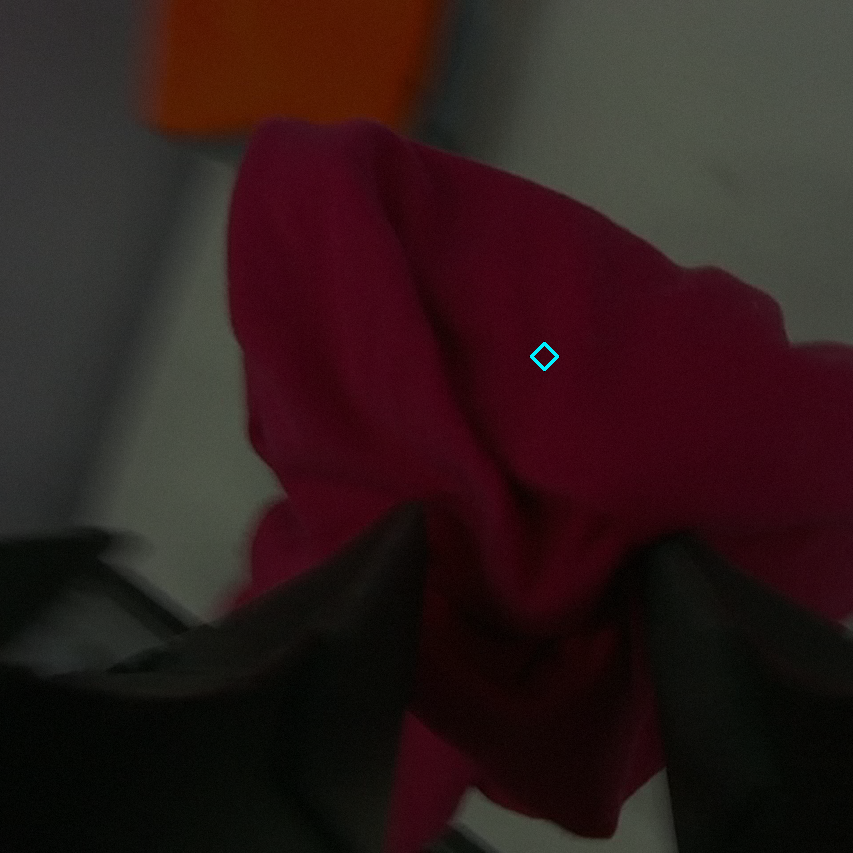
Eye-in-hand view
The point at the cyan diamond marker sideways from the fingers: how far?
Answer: 0.3 centimeters right or so.
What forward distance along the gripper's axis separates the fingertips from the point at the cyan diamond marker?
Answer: 1.2 centimeters more.
